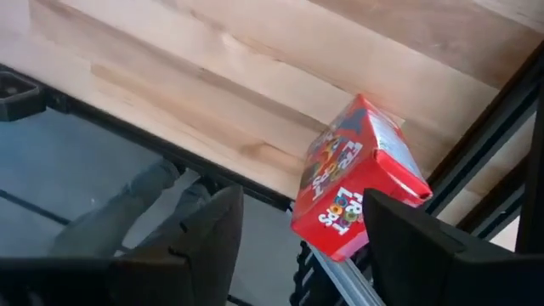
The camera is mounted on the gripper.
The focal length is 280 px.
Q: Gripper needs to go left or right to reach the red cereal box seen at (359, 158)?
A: The side of the gripper that the red cereal box seen at (359, 158) is on is the right.
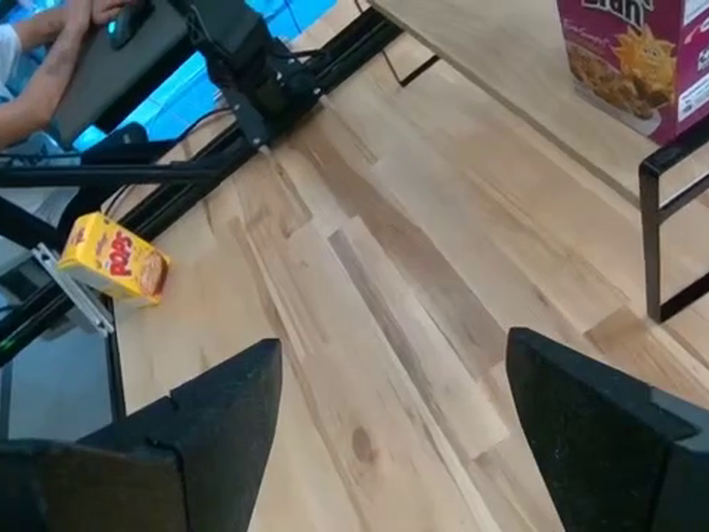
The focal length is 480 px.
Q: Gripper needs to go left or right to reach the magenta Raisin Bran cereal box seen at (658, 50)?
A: The side of the gripper that the magenta Raisin Bran cereal box seen at (658, 50) is on is the right.
